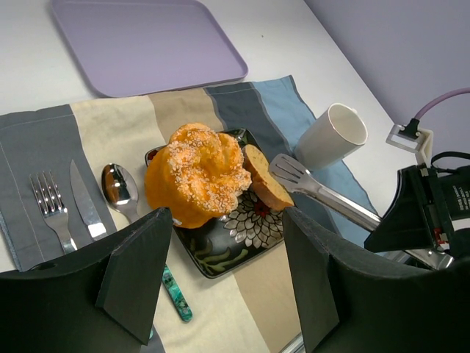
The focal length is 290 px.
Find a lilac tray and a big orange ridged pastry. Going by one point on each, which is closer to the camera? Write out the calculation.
Lilac tray: pixel (147, 40), depth ~ 50.9 cm
Big orange ridged pastry: pixel (197, 173), depth ~ 31.5 cm
Compare the depths: 31.5 < 50.9
Answer: big orange ridged pastry
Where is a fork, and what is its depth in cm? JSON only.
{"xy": [49, 205], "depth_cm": 32.3}
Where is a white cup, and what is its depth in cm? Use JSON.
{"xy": [330, 137], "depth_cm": 45.0}
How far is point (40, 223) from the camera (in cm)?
31.0
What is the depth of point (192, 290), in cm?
34.7
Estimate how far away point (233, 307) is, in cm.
36.0
